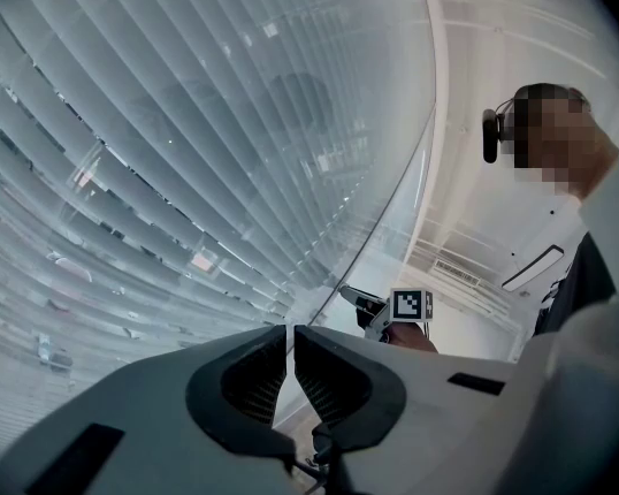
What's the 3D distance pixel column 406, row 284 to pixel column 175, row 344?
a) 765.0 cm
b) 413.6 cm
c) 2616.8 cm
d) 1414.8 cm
b
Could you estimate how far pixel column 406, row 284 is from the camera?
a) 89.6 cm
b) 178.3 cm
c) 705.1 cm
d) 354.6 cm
d
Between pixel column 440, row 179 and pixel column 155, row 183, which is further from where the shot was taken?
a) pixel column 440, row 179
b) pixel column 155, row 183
a
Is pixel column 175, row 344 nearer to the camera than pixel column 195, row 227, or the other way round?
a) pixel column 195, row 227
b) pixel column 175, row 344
a
